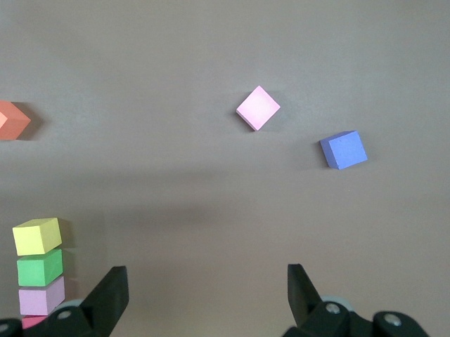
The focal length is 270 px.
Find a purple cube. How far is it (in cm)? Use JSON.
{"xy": [342, 147], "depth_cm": 52.4}
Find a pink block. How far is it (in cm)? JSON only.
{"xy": [258, 107], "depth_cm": 52.2}
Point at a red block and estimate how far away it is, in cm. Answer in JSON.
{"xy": [13, 119], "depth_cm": 55.8}
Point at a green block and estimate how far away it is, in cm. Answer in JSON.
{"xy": [38, 269], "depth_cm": 57.6}
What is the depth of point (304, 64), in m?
0.563
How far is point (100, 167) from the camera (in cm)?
61.0
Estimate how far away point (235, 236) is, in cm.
61.8
